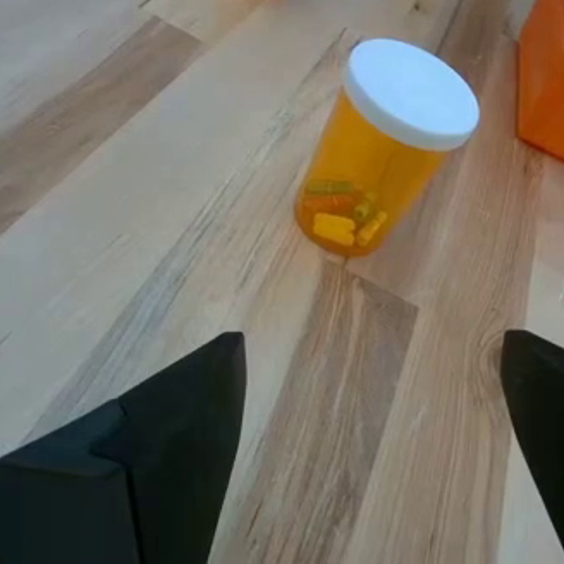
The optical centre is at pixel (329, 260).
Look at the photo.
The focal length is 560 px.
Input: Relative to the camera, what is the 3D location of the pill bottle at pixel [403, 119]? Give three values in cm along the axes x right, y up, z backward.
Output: 2.1, 4.1, -16.0
